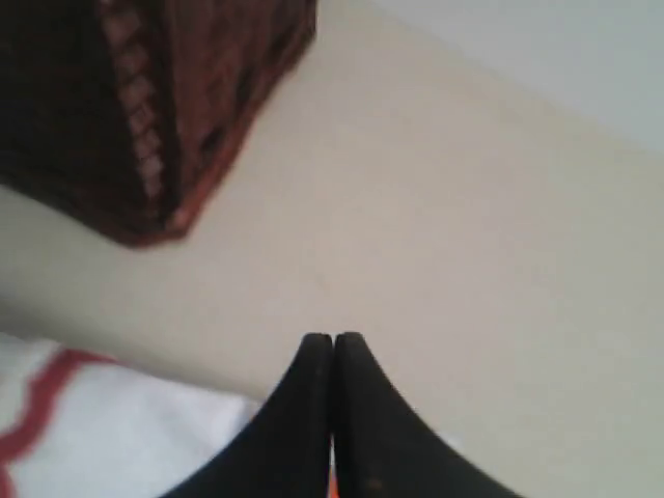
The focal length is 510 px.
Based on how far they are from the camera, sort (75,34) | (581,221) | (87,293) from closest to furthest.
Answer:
(75,34) < (87,293) < (581,221)

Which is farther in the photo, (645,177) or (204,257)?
(645,177)

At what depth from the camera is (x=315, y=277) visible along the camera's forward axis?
293mm

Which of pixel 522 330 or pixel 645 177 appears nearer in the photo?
pixel 522 330

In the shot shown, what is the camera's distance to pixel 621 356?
1.012 ft

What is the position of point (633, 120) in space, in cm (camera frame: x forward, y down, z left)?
(39.1, -8.3, -22.9)

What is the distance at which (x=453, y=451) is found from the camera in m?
0.07

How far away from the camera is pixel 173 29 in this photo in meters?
0.19

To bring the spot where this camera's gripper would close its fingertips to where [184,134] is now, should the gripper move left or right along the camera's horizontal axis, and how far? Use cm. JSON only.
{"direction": "left", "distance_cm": 6.8}

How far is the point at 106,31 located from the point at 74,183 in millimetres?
108

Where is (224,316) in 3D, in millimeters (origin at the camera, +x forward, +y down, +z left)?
(273, 46, 56)

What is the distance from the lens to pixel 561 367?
0.976 feet

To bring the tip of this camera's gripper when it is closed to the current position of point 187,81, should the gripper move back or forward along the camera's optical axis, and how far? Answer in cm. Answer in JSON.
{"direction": "forward", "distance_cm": 9.6}

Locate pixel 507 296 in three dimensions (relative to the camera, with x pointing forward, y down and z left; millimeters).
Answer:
(313, 40, -108)

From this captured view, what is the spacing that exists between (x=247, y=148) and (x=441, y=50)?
0.18 metres

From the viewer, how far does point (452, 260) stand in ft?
1.04

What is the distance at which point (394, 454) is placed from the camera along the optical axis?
0.231 ft

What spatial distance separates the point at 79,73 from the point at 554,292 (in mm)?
283

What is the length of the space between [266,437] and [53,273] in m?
0.23

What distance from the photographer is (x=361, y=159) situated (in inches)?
13.34

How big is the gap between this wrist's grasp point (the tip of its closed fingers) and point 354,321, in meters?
0.17

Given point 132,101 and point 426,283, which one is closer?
point 132,101

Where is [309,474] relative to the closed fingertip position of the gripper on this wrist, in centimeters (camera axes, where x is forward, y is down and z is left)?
(-5.5, -0.3, 0.4)

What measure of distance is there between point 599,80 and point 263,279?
286mm

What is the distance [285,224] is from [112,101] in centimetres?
13.1

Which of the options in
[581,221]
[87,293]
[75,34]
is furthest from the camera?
[581,221]

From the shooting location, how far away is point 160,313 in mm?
267
